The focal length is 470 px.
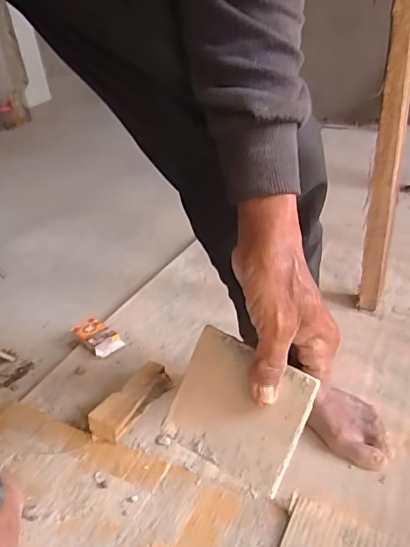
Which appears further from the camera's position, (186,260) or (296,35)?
(186,260)

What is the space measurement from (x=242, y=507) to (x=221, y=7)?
0.534 meters

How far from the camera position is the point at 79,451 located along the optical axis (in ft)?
2.181

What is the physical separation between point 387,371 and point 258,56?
23.24 inches

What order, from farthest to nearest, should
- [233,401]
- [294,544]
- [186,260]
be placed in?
[186,260] > [294,544] > [233,401]

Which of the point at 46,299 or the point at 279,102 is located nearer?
the point at 279,102

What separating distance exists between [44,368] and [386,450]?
599mm

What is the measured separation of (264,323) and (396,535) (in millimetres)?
372

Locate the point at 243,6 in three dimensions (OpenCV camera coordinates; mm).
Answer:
(26, -181, 323)

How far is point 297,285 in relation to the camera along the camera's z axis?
32.4 centimetres

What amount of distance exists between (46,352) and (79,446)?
291 millimetres

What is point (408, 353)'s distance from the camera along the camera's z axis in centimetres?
78.8

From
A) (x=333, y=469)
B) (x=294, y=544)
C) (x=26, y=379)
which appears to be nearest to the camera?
(x=294, y=544)

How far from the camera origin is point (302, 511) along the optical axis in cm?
54.2

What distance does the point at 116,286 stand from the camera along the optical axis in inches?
42.98

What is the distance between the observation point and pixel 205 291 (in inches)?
39.22

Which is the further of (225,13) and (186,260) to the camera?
(186,260)

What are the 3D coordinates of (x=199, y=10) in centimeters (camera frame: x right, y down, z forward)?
(-0.4, -18.5, 33.7)

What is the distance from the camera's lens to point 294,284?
0.324 m

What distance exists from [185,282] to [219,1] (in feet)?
2.407

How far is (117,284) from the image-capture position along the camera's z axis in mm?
1097

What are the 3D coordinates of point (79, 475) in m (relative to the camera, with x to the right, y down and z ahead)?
(-0.171, 0.276, 0.633)

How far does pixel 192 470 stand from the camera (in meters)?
0.626
